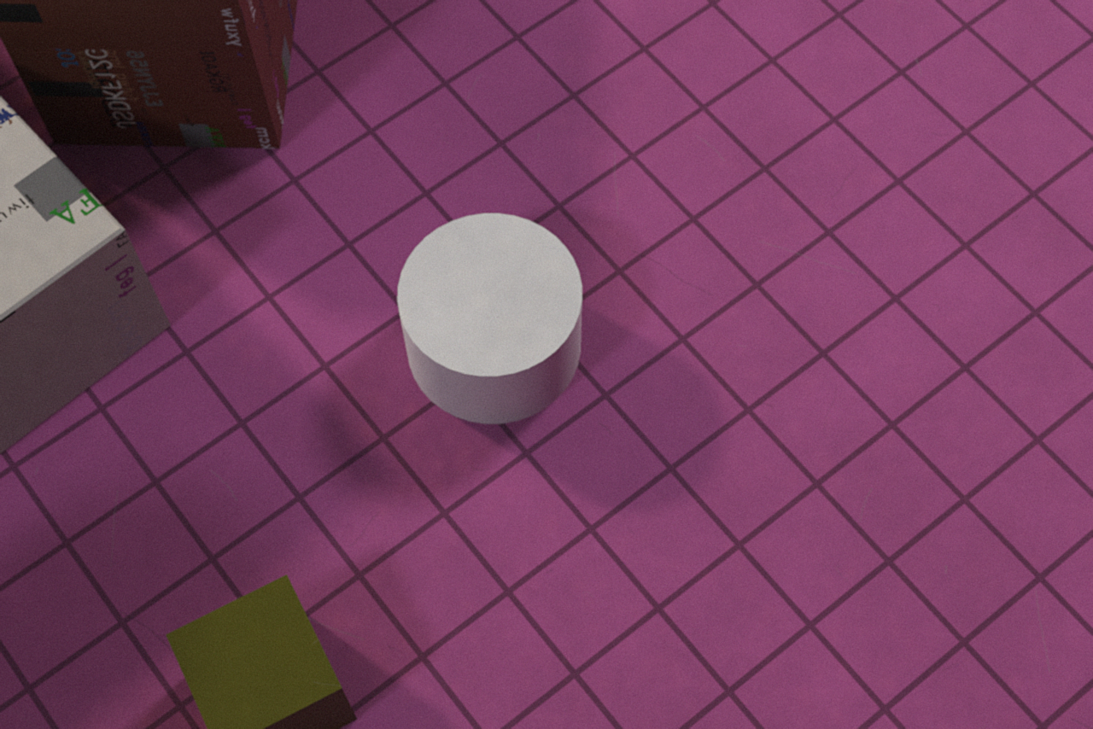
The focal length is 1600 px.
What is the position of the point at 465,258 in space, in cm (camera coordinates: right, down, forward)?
(-2.0, -2.7, 40.7)

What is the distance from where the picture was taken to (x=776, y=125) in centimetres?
45.8

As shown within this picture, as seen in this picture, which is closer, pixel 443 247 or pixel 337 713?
pixel 337 713

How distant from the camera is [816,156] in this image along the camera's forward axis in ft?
1.489

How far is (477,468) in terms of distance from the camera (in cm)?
41.3

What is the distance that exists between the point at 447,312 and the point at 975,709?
161mm

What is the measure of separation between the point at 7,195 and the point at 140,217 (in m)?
0.060

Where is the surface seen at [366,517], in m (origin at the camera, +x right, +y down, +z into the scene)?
(-0.046, 0.039, 0.408)

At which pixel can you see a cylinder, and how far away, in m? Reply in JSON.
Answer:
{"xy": [491, 317], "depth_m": 0.399}

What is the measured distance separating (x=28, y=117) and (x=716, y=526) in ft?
0.752

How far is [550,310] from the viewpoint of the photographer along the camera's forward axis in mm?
400

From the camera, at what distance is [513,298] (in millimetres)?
402

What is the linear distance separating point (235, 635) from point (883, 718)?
6.09 inches

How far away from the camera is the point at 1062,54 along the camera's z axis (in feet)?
1.537

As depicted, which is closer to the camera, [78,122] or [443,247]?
[443,247]

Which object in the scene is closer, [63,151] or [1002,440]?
[1002,440]

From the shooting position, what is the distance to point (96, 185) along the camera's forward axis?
0.451 metres

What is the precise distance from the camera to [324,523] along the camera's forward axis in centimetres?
40.7
